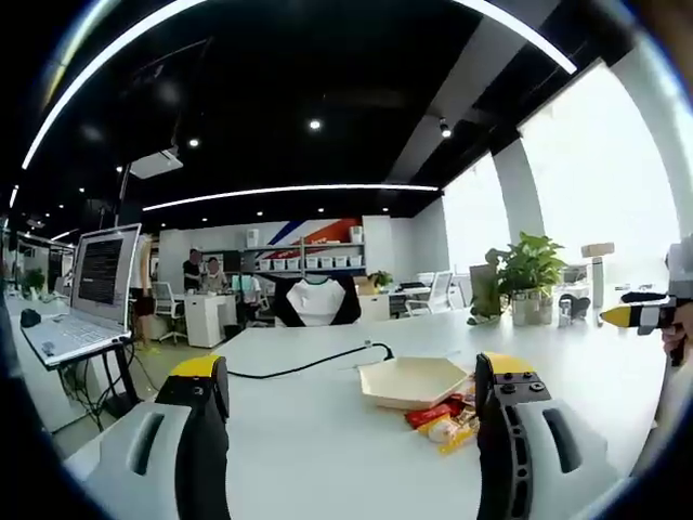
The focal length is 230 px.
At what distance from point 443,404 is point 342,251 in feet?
16.189

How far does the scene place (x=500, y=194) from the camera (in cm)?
257.2

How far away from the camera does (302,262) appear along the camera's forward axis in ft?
16.285

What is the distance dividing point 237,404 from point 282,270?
482.8 centimetres

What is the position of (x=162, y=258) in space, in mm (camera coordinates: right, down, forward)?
(-4999, 34, 4404)

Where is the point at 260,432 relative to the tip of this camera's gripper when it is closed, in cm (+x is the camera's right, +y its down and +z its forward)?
(-13.5, 20.7, 11.5)

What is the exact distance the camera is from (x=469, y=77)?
146.6cm

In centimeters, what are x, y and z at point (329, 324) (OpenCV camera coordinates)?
(-12.5, 34.6, 113.2)

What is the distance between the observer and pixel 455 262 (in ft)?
12.756

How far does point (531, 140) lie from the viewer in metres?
1.804

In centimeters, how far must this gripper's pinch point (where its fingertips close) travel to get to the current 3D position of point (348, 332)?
84.9

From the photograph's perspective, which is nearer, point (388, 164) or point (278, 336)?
point (278, 336)

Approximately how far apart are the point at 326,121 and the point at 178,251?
16.016 ft

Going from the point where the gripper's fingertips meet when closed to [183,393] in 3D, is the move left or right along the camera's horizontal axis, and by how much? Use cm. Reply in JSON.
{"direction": "left", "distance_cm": 6.6}

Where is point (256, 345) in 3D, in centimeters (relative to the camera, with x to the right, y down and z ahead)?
(-35.5, 31.9, 72.8)

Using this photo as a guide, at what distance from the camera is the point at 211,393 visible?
6.8cm

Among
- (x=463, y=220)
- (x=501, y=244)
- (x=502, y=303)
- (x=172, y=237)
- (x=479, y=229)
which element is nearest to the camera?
(x=502, y=303)

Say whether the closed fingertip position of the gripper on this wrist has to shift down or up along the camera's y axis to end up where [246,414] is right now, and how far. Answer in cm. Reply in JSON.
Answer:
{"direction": "down", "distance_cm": 21.4}

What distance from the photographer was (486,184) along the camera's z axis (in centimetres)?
285.8

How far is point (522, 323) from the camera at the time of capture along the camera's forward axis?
2.131ft

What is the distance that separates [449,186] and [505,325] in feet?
12.354

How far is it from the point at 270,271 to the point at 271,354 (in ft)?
15.048

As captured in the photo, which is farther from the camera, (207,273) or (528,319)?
(207,273)

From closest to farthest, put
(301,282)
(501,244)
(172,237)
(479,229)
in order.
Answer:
(301,282) → (501,244) → (479,229) → (172,237)

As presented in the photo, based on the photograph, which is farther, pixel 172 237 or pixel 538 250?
pixel 172 237

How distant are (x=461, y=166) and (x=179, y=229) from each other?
265.05 inches

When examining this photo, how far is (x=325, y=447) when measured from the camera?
0.219 meters
